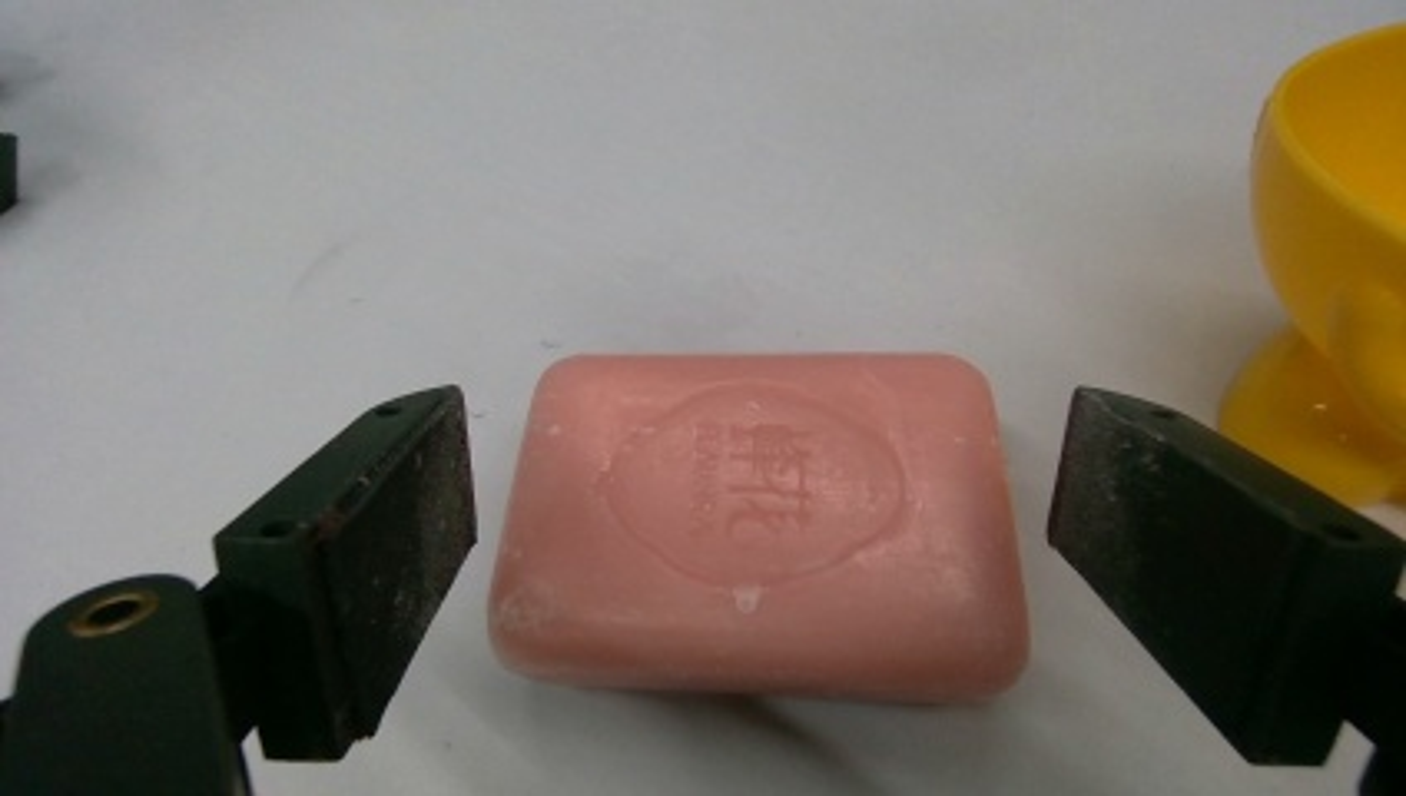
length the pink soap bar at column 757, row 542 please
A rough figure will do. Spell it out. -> Seventy-six millimetres
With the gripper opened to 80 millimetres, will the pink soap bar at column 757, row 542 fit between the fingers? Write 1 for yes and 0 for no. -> 1
